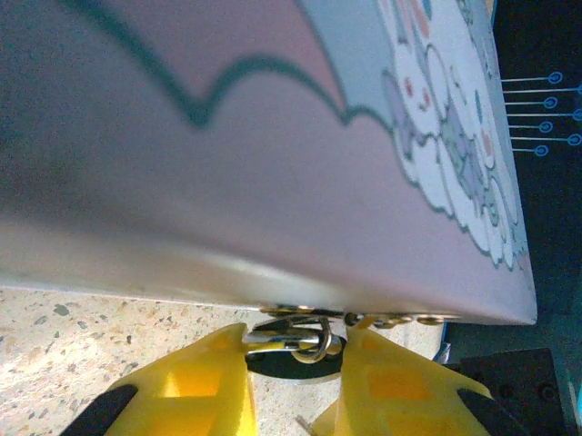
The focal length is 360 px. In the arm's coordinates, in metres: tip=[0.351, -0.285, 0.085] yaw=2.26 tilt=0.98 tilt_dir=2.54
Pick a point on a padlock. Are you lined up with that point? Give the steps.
Padlock: pixel (291, 362)
Going straight down, the gripper lands at: (295, 347)
Offset right in the image ≈ -0.006 m
Offset up in the image ≈ 0.000 m
Image right, in the arm's axes = (cos(yaw), sin(yaw)) = (cos(2.26), sin(2.26)) = (-0.636, 0.772)
Image up, in the arm's axes = (-sin(yaw), cos(yaw)) = (-0.772, -0.636)
Move = offset right × image right + offset up × image up = -0.006 × (-0.636, 0.772) + 0.000 × (-0.772, -0.636) = (0.004, -0.005) m
Target = tip + move = (0.351, -0.285) + (0.004, -0.005) = (0.355, -0.290) m
Length of the move = √(0.004² + (-0.005)²) = 0.006 m
Lined up (within 0.02 m)? 0.006 < 0.02, so yes
